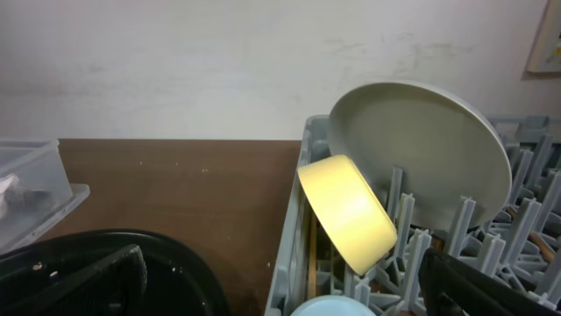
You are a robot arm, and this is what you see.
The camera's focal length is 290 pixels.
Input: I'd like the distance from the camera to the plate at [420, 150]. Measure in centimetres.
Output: 29.1 cm
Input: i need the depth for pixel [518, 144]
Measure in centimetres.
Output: 41.0 cm
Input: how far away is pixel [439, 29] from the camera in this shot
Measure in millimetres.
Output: 508 mm
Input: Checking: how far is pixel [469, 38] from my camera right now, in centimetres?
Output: 50.8 cm
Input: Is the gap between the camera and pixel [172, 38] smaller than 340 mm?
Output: No
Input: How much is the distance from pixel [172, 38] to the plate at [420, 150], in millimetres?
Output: 526 mm
